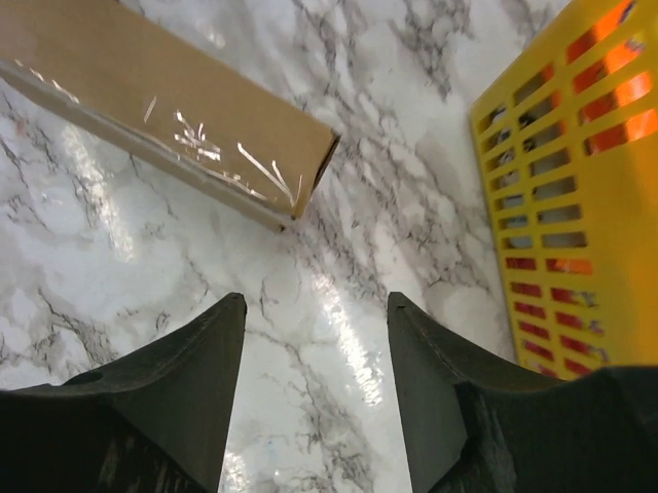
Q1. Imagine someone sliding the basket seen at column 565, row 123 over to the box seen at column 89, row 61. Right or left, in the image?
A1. left

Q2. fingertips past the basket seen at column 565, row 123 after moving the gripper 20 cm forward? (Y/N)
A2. Y

